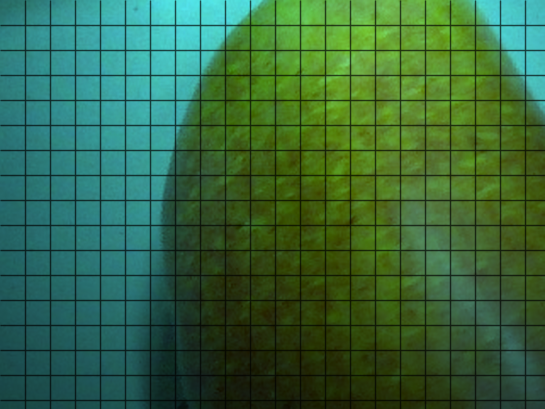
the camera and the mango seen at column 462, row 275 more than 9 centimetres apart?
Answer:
nope
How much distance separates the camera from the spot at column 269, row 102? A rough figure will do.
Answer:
8 centimetres or so.
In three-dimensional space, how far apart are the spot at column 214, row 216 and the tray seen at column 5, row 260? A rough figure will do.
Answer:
Around 8 centimetres, point to point.
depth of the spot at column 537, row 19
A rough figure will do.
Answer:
The spot at column 537, row 19 sits about 13 centimetres away.
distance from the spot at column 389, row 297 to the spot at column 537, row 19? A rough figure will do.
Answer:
About 9 centimetres, straight-line.
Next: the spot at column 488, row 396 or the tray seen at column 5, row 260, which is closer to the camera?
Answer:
The spot at column 488, row 396, I think.
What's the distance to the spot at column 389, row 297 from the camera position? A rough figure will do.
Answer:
Estimated at 6 centimetres.
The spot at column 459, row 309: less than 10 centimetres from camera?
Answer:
yep
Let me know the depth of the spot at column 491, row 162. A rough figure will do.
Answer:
7 centimetres.
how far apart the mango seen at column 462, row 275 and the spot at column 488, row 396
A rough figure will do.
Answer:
Just about 1 centimetre.
